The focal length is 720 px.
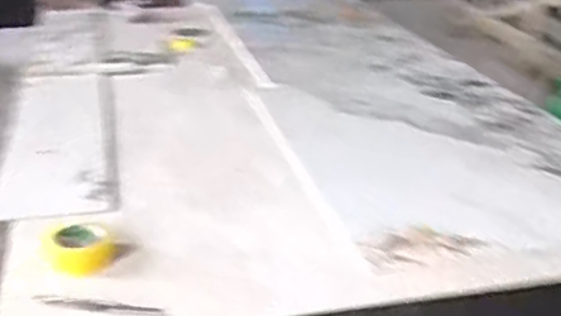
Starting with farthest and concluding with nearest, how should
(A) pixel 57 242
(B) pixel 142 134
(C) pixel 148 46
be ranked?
(C) pixel 148 46 > (B) pixel 142 134 > (A) pixel 57 242

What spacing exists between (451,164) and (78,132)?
0.83 meters

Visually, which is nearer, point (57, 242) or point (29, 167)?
point (57, 242)

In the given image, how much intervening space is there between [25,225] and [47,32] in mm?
1732

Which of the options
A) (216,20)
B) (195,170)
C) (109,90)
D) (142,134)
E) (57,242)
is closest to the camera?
(57,242)

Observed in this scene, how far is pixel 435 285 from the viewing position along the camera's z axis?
113.6cm

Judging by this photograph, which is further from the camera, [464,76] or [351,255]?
[464,76]

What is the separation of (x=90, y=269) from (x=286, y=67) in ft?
3.87

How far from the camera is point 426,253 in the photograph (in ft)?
3.96

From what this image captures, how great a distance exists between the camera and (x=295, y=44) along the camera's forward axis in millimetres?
2369

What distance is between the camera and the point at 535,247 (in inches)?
49.48

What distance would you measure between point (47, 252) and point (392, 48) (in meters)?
1.45

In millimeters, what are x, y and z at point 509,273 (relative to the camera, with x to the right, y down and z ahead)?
(371, 187, 1174)

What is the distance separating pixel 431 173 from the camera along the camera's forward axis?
59.61 inches

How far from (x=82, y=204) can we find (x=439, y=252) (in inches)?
26.29

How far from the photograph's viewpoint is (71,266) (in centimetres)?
110.6

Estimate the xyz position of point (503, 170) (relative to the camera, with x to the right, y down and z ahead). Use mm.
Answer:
(473, 25, 1537)

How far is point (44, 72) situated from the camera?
1.99 metres

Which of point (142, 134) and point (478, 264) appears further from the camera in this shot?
point (142, 134)

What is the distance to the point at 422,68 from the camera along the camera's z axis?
2.10 meters

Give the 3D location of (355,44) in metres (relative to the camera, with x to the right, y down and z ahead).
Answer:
(0.249, -0.376, 2.388)

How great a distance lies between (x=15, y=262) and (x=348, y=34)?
61.85 inches

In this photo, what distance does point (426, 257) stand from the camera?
1.20 meters
